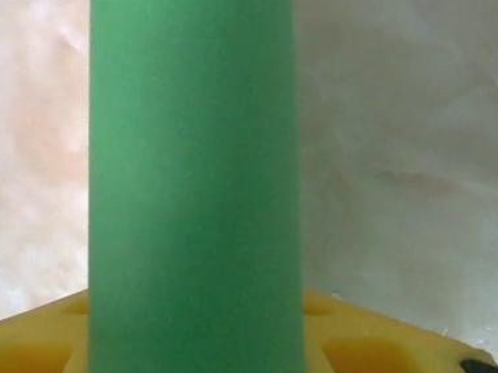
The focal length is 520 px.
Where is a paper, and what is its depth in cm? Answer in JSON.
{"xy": [195, 120], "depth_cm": 5.1}
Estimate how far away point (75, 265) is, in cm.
22.6
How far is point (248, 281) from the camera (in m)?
0.050
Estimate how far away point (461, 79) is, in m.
0.141
